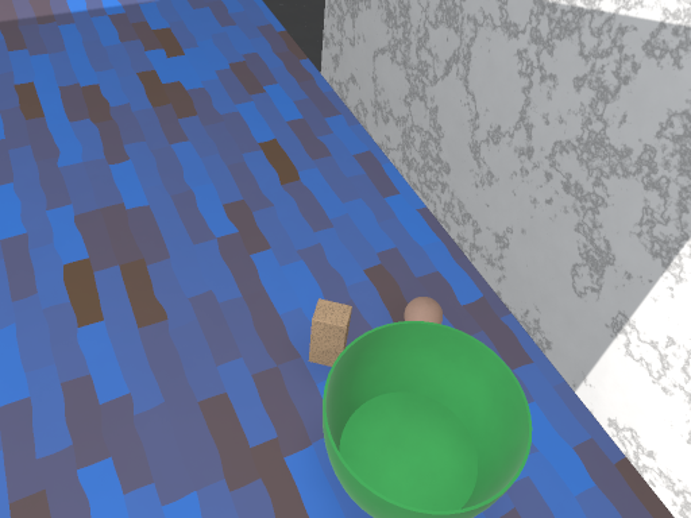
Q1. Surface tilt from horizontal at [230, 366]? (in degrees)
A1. 0

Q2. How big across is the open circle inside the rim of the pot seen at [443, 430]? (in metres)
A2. 0.173

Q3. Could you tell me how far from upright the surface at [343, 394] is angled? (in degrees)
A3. 14

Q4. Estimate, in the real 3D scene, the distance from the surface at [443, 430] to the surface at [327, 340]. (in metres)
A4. 0.146

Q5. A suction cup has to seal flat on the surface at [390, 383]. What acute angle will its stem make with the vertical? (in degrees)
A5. 70

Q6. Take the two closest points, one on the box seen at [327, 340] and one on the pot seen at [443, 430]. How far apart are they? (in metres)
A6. 0.027

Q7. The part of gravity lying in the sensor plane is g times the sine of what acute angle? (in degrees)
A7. 42

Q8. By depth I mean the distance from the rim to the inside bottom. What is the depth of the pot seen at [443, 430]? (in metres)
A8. 0.096

